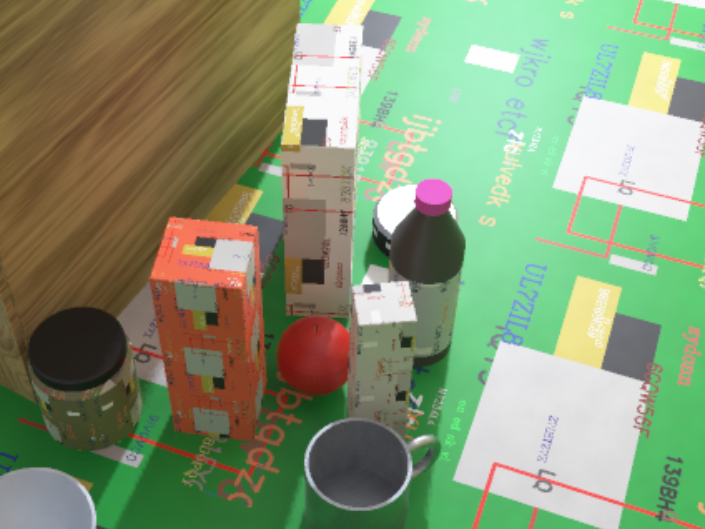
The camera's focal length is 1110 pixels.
the jar @ column 85, row 378 distance from viewpoint: 0.886 m.
the mug @ column 361, row 478 distance from viewpoint: 0.945 m.
the box @ column 321, row 168 distance from viewpoint: 0.919 m.
the spot at pixel column 142, row 340 distance from viewpoint: 1.041 m.
the spot at pixel column 45, row 205 distance from viewpoint: 0.880 m.
